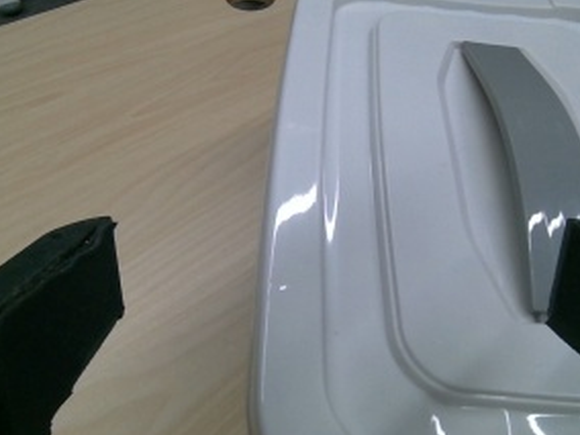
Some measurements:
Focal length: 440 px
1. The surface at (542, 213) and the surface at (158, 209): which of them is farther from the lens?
The surface at (158, 209)
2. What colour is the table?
The table is a light wood colour.
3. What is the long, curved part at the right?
It looks like a handle set into a lid.
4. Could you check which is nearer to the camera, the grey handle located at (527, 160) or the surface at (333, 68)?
The grey handle located at (527, 160)
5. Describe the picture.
A glossy white lid with a grey handle is seen up close on a light wood table, with dark gripper fingers at the left and right edges.
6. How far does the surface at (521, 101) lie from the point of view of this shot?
0.161 m
